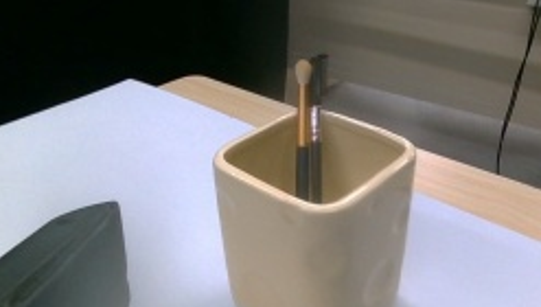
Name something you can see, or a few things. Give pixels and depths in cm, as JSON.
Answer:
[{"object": "cup", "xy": [314, 244], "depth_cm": 20.5}]

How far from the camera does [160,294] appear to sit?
30.8 cm

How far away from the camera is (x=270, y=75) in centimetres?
146.6

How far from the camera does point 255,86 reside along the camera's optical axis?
145.7 centimetres

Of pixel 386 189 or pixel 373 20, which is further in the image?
pixel 373 20

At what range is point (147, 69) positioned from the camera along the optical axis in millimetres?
1254

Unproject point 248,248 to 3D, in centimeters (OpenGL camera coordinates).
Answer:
(-1.1, -4.8, -23.9)

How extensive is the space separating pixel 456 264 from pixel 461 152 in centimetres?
149.0

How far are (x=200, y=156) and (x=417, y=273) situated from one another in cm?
23.6

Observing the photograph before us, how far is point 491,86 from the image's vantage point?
1377 mm

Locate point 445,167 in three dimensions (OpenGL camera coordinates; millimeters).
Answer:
(174, -14, -459)

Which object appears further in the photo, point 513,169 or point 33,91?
point 513,169

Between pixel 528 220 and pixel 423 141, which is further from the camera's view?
pixel 423 141

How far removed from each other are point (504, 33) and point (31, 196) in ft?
4.205

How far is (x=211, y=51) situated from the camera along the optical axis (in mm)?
1364

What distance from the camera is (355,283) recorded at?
0.224 meters

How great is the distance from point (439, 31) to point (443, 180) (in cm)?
110.5

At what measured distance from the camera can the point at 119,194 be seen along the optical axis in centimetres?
41.2
